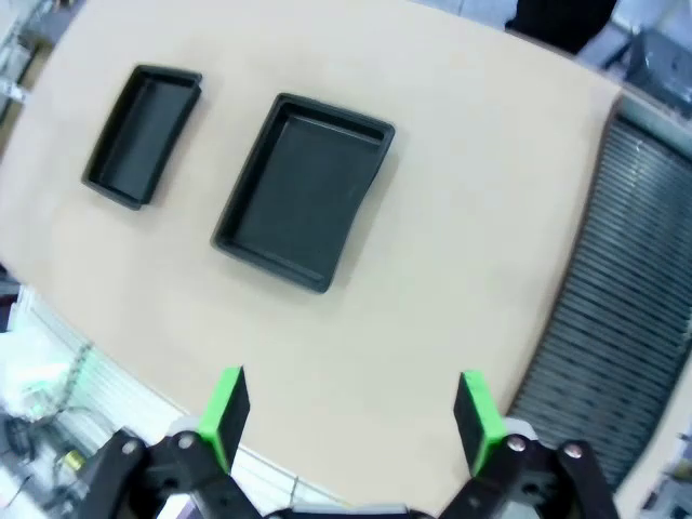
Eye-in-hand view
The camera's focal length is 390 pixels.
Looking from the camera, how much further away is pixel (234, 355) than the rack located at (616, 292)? Pixel (234, 355) sits 0.087 metres further back.
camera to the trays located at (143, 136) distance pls About 0.461 metres from the camera.
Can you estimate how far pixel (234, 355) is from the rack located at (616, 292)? Around 0.421 metres, point to point.
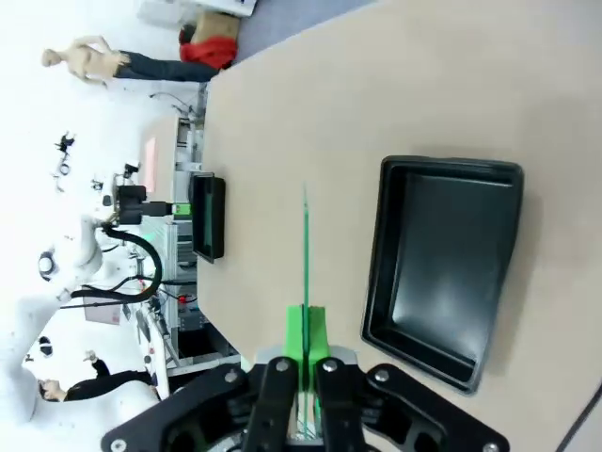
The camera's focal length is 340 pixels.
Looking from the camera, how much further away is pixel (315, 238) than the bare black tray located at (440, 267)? Pixel (315, 238) sits 0.152 metres further back.
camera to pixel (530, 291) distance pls About 0.225 metres from the camera.
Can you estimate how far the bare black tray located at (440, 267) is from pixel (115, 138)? Around 3.207 metres, point to point.
